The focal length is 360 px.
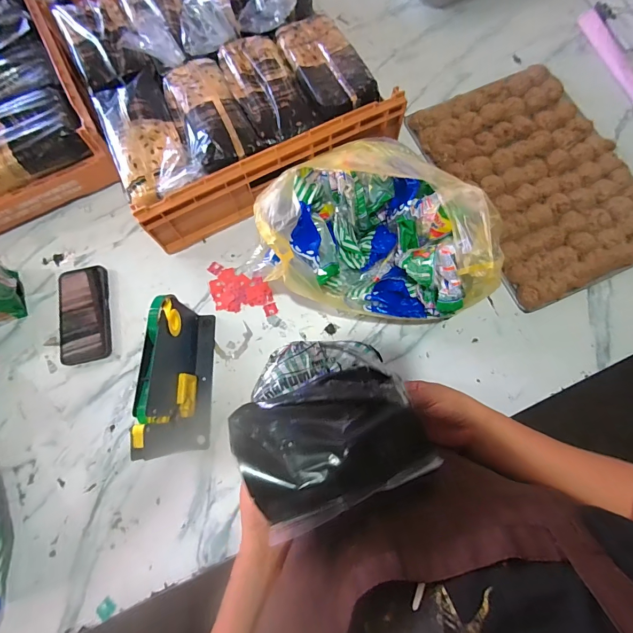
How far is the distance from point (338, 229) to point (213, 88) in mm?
325

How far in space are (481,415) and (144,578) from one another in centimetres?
52.4

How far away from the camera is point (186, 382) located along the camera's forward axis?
545mm

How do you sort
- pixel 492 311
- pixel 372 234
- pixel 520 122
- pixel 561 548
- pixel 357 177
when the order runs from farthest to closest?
pixel 520 122
pixel 492 311
pixel 372 234
pixel 357 177
pixel 561 548

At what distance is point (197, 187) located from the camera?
56.1 centimetres

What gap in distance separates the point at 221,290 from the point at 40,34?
1.872 ft

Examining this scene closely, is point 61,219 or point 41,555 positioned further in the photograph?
point 61,219

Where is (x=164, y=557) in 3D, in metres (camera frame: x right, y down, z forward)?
(-0.219, 0.351, 0.535)

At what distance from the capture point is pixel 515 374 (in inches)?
23.03

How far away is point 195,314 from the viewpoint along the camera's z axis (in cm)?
61.7

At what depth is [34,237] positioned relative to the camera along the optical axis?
0.733 m

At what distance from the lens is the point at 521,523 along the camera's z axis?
0.732 ft

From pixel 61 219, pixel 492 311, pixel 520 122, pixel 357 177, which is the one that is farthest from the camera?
pixel 61 219

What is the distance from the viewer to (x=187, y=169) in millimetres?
555

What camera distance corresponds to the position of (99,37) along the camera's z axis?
65.3cm

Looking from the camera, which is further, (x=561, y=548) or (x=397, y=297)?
(x=397, y=297)

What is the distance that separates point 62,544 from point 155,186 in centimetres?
55.3

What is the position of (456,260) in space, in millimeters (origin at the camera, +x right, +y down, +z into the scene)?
(173, -68, 433)

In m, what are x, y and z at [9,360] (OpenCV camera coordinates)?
(-0.547, 0.078, 0.666)

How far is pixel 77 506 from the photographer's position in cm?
56.1

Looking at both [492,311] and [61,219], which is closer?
[492,311]

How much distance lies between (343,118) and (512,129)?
13.36 inches

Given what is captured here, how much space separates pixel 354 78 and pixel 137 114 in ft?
1.182
